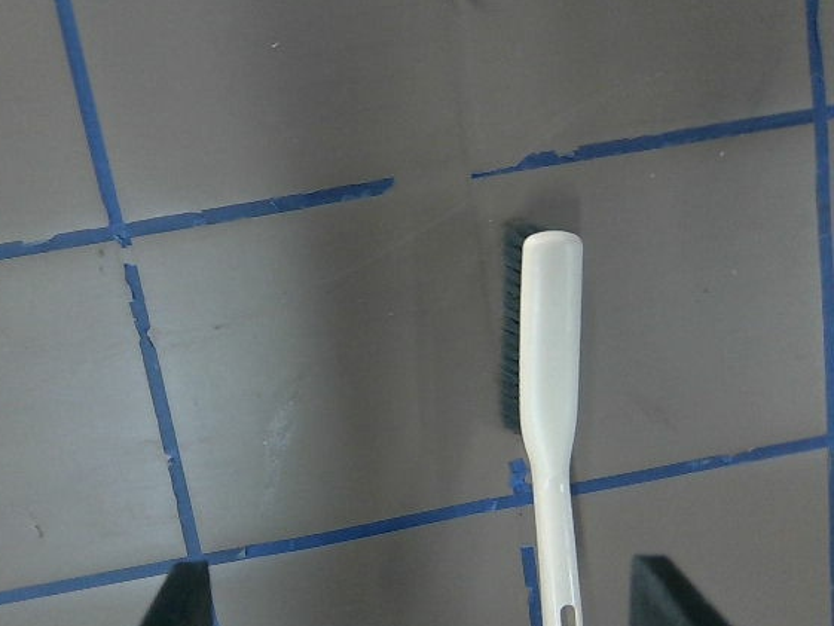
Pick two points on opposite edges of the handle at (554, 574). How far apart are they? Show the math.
Physical span ≈ 2.4 cm
Edges: (540, 576), (577, 573)
Span in pixels = √((577 − 540)² + (576 − 573)²) = 37 px
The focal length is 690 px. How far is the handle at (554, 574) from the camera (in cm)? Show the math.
Depth = focal length × physical span ÷ span in pixels = 690 × 2.4 ÷ 37 = 44.8 cm
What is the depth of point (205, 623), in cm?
14.1
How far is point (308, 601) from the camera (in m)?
0.509
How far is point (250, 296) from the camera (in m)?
0.468
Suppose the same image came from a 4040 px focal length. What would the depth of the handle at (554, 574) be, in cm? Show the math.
Depth = focal length × physical span ÷ span in pixels = 4040 × 2.4 ÷ 37 = 262.1 cm
